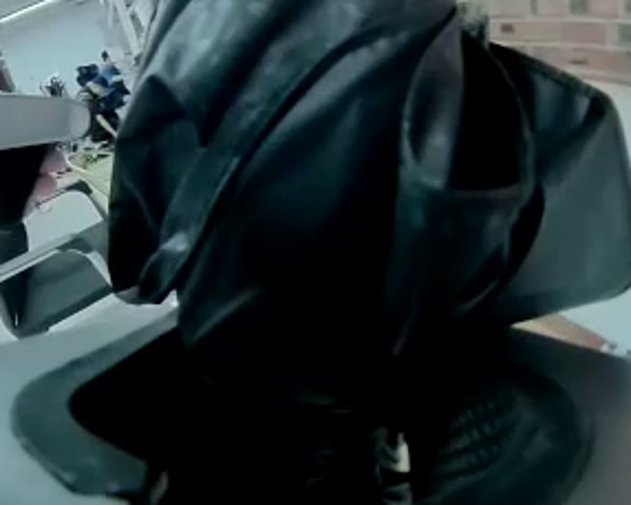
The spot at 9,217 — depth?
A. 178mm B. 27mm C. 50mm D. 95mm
A
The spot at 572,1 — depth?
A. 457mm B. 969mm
A
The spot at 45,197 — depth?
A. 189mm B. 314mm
A
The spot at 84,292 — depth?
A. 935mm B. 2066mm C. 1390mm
A
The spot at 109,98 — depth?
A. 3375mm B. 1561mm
A
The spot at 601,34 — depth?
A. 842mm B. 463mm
B
